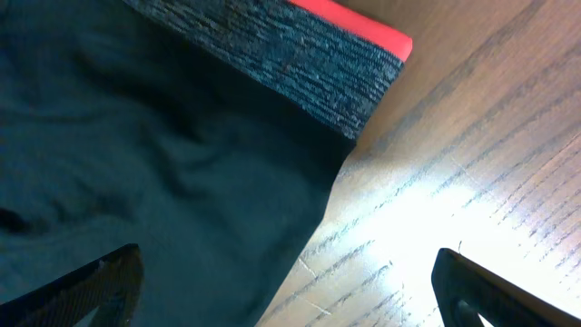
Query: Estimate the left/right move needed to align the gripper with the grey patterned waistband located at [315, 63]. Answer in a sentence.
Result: The left-right offset of the grey patterned waistband located at [315, 63] with respect to the end effector is 1.2 cm to the right.
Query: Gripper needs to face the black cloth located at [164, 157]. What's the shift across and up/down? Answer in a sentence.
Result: The horizontal and vertical correction to target the black cloth located at [164, 157] is 6.7 cm to the left and 0.7 cm up.
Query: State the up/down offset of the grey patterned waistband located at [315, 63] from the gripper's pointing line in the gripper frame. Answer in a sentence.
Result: To bring the jaws onto the grey patterned waistband located at [315, 63] vertically in the wrist view, the gripper should travel 5.6 cm up.
